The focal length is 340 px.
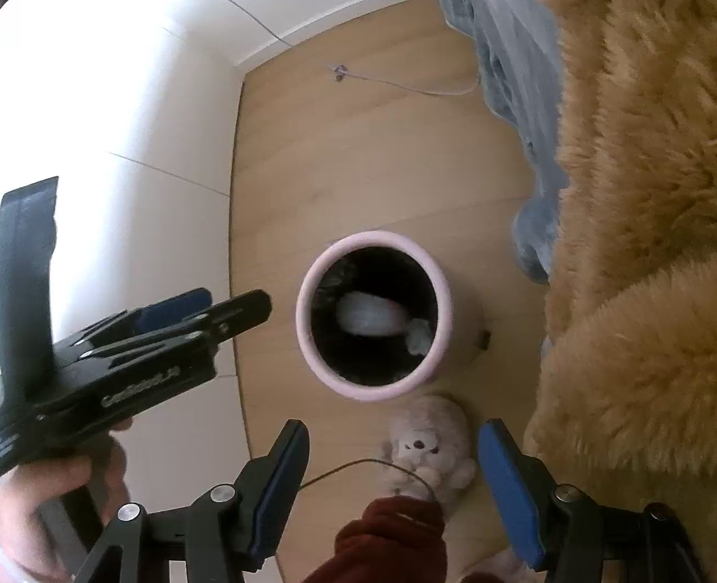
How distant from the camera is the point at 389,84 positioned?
63.0cm

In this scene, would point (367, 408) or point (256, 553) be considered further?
point (367, 408)

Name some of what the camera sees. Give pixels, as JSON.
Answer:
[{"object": "brown fluffy throw", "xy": [692, 235]}]

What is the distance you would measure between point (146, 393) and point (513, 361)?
0.48 metres

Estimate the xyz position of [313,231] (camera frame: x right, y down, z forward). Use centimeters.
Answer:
(-8.8, -11.9, 66.3)

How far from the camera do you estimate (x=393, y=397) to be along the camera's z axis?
1.043 ft

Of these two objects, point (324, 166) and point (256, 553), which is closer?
point (256, 553)

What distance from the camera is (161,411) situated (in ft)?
1.71

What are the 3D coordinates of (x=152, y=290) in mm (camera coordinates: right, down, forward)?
(-389, -15, 562)

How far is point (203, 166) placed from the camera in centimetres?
71.9

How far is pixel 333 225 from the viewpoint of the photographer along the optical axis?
0.64 m

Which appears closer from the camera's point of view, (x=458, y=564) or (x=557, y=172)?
(x=557, y=172)

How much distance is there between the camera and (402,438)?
469mm

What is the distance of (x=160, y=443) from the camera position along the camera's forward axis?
50.0 centimetres

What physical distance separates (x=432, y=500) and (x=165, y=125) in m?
0.89

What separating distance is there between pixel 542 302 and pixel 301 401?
46.9 centimetres

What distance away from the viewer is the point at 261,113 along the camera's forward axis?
2.616 ft

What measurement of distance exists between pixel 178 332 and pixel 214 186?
28.53 inches
